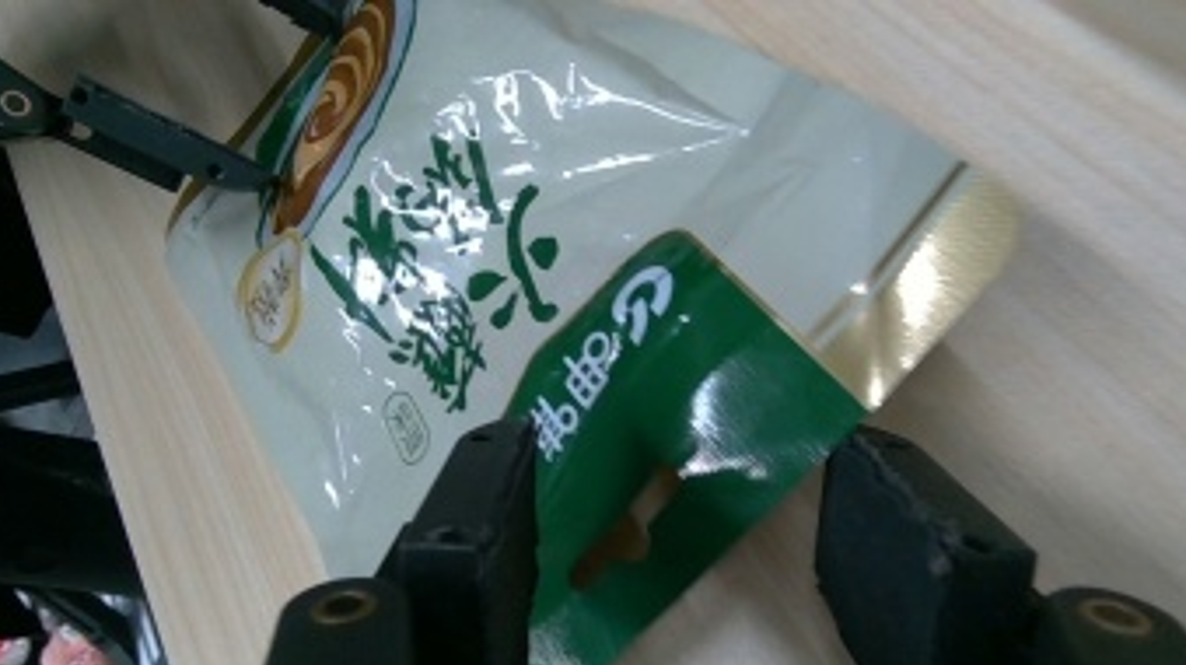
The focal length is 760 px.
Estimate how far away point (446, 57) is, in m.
0.15
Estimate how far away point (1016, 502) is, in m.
0.11
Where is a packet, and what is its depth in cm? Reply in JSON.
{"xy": [603, 236], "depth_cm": 13.4}
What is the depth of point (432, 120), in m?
0.15
